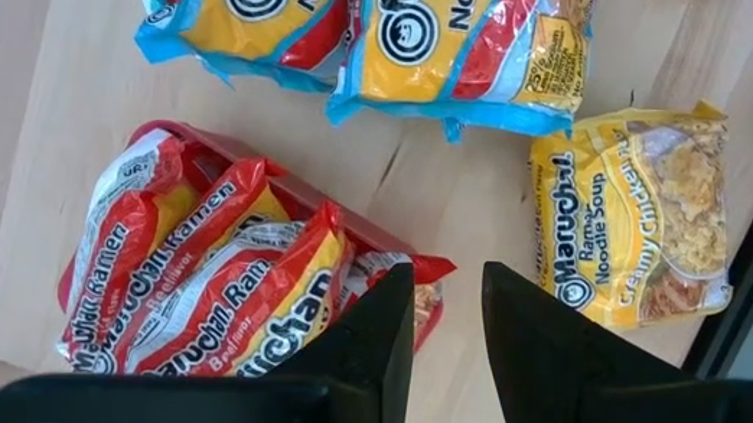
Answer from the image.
Which side of the image, right or left, is nearer to the yellow Maruchan packet at (626,179)?
(A) left
(B) right
Answer:
B
A speaker who always confuses left and right asks for 'the right one' of the beef packet at (251,308) and the yellow Maruchan packet at (626,179) in this picture. Which do they actually want, the yellow Maruchan packet at (626,179) or the beef packet at (251,308)?
(A) the yellow Maruchan packet
(B) the beef packet
Answer:
B
Seen from the camera, to align the gripper with the beef packet at (251,308), should I move the gripper left or right?
(A) left
(B) right
Answer:
A
Reading the picture as a north-up map, is the yellow Maruchan packet at (626,179) further north than the beef packet at (251,308)?
(A) yes
(B) no
Answer:
A
